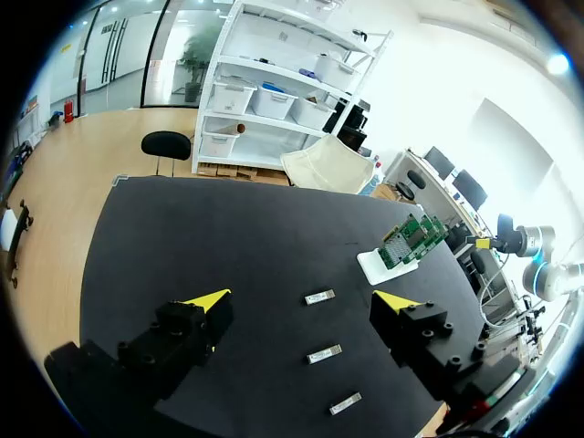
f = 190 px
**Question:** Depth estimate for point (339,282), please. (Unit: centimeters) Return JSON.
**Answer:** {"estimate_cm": 35.1}

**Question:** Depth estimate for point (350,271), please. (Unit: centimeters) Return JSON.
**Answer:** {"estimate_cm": 38.1}

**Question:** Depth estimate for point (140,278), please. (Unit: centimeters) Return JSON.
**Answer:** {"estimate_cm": 19.5}

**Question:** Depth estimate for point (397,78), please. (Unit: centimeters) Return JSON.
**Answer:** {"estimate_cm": 165.1}

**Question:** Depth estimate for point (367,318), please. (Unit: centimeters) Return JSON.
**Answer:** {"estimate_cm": 31.6}

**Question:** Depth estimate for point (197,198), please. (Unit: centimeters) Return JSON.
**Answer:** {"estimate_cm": 34.1}

